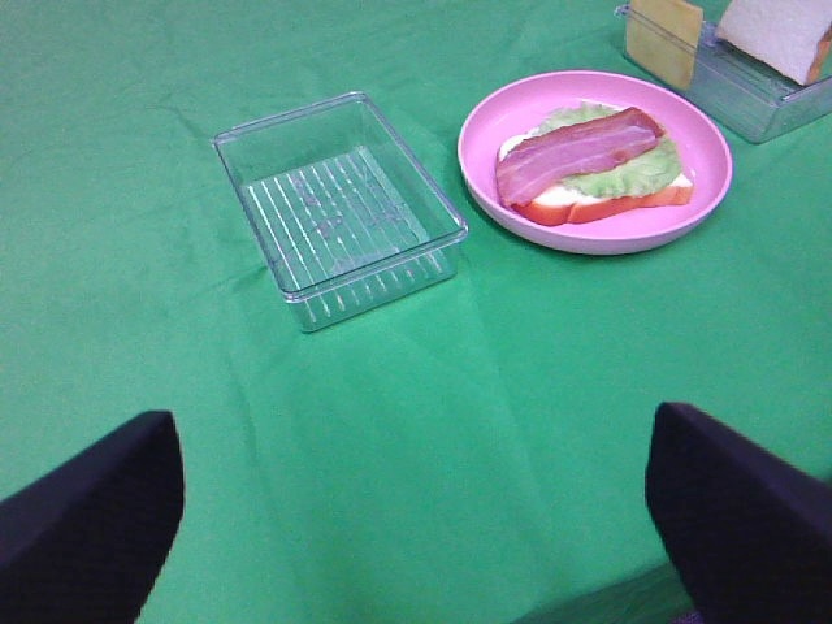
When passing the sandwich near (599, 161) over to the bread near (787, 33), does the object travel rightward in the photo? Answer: Yes.
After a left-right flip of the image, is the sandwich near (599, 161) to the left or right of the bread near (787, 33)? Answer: Right.
